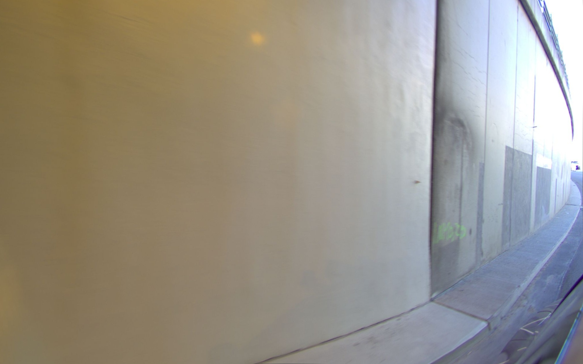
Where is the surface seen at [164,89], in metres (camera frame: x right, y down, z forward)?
(-0.82, -0.58, 1.94)

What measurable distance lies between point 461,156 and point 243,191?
326cm

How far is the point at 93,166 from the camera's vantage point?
1.79m

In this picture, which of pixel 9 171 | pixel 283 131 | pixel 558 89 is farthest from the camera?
pixel 558 89

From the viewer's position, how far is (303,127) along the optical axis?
8.04 feet

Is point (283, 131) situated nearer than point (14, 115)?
No

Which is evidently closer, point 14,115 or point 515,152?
point 14,115

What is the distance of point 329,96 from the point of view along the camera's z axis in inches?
100.0

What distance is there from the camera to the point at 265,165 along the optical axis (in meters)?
2.27

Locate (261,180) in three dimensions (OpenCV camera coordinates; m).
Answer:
(-0.23, -0.01, 2.27)

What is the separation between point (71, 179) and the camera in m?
1.75

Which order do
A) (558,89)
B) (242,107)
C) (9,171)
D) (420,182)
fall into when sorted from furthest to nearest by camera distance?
(558,89) → (420,182) → (242,107) → (9,171)

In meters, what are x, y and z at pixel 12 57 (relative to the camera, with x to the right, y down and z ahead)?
(-1.52, -0.66, 1.62)

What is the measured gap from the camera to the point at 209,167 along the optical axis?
2.09 metres

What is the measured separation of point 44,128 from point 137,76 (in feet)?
1.93

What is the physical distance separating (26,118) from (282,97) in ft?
5.22

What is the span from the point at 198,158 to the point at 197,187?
0.64 ft

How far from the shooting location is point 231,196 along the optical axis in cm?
217

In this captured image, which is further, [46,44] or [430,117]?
[430,117]

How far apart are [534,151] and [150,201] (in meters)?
8.91

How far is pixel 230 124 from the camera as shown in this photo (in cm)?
213

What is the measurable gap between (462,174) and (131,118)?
4.05 m

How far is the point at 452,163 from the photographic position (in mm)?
3878
